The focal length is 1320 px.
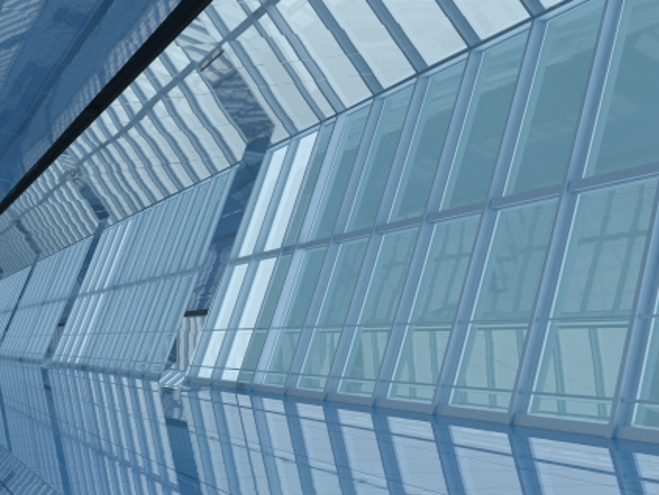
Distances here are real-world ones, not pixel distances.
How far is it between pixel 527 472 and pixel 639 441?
9.86 feet

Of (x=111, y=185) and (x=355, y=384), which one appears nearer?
(x=111, y=185)

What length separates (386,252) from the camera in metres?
36.8

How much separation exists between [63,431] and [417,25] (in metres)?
5.83

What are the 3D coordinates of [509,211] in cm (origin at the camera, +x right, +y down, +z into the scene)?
(479, -91, 3636)

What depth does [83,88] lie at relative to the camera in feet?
54.8

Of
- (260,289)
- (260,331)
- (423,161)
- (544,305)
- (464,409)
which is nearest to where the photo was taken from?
(544,305)

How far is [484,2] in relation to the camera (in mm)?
14317

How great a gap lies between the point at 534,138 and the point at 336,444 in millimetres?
27898

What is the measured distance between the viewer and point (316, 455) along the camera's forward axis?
32.1ft

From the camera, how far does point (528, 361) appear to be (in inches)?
535

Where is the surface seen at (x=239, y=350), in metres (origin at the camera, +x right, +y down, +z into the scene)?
(-1.44, 1.56, 23.53)

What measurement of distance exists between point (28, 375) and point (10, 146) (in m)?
10.8

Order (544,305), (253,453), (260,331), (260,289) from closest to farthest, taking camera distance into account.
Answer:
(253,453) < (544,305) < (260,289) < (260,331)

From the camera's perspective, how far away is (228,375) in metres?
23.5

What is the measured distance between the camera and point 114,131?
20.8 m

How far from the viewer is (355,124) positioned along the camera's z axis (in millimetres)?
41642

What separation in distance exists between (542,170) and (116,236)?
1325 cm

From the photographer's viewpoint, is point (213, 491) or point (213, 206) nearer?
point (213, 491)

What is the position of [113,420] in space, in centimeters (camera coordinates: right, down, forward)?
(-203, 153, 1395)

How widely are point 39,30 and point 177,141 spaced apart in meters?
9.49

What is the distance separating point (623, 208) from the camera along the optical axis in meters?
37.9

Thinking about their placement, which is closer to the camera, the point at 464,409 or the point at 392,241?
the point at 464,409
